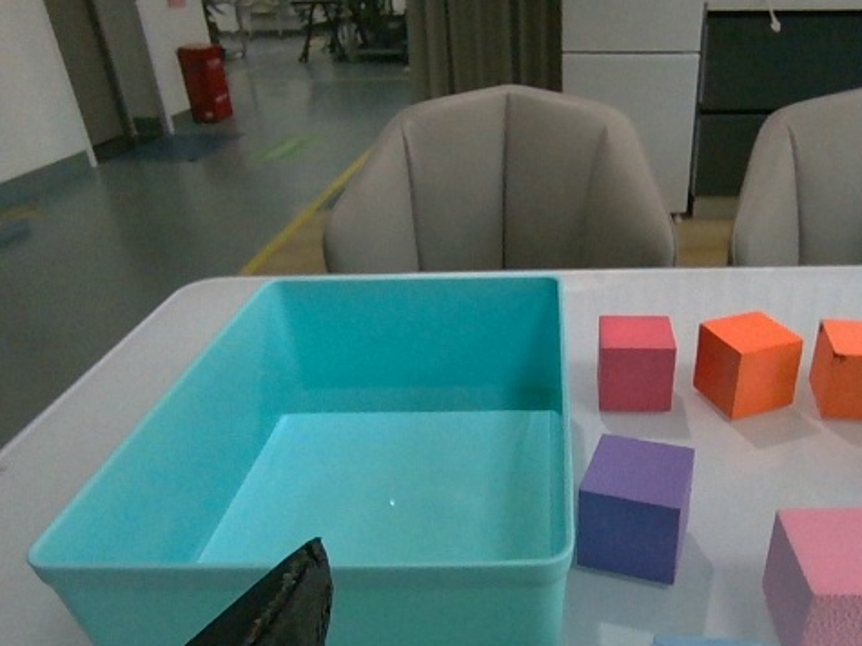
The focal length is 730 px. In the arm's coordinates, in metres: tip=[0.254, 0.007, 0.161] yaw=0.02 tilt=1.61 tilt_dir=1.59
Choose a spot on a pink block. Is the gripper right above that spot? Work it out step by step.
Pink block: pixel (844, 590)
Where the gripper would land: below the picture
Error right in the picture: about 0.142 m
Error up in the picture: about 0.175 m
Picture right, in the arm's axes = (cos(yaw), sin(yaw)) = (cos(0.02), sin(0.02)) = (1.000, 0.020)
Picture up, in the arm's axes = (-sin(yaw), cos(yaw)) = (-0.020, 1.000)
Move = error right * picture right + error up * picture up = 0.142 * (1.000, 0.020) + 0.175 * (-0.020, 1.000) = (0.138, 0.178) m
Goal = tip + move = (0.254, 0.007) + (0.138, 0.178) = (0.392, 0.185) m
Length of the move = sqrt(0.138^2 + 0.178^2) = 0.225 m
Lined up (within 0.02 m)? 0.225 >= 0.02, so no
